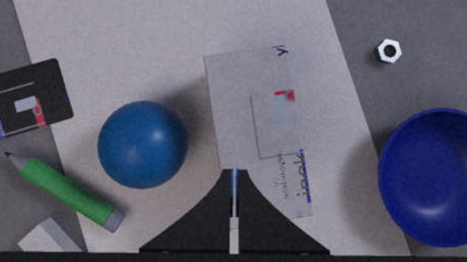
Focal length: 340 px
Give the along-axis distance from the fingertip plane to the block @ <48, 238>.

9.3 centimetres

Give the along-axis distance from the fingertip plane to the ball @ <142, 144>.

7.9 centimetres

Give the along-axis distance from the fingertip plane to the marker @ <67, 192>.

10.7 centimetres

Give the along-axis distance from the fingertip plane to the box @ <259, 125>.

6.8 centimetres

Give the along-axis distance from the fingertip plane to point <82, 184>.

12.3 centimetres

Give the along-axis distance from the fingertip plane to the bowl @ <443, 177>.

14.2 centimetres

